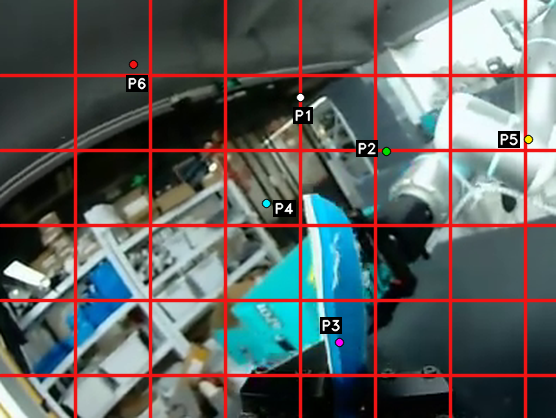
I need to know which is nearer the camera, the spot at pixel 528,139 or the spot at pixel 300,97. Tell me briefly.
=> The spot at pixel 528,139, by the look of it.
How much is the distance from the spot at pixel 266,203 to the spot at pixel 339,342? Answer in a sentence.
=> I'd say 2.95 meters.
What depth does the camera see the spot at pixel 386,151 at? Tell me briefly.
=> 1.79 meters, roughly.
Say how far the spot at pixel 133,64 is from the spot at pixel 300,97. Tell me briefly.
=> Around 2.99 meters.
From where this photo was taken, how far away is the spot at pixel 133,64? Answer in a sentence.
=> I'd say 2.43 meters.
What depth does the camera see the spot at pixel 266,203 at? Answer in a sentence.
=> I'd say 3.03 meters.
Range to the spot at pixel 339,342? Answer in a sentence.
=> It's about 0.09 meters away.
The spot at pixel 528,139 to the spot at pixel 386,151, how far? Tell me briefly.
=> Just about 1.60 meters.
